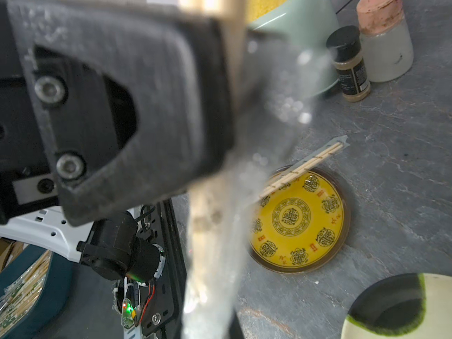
Next: overall length of the black-capped shaker.
Answer:
Around 10.8 centimeters
What's the camera's distance to the cork-topped jar?
Answer:
Around 32.2 centimeters
Can you tell how far the black-capped shaker is from the camera?
Answer:
Around 33.1 centimeters
Report the point-to-point distance between the yellow plate at pixel (299, 231) and the black-capped shaker at pixel (350, 62).
Answer:
Around 23.1 centimeters
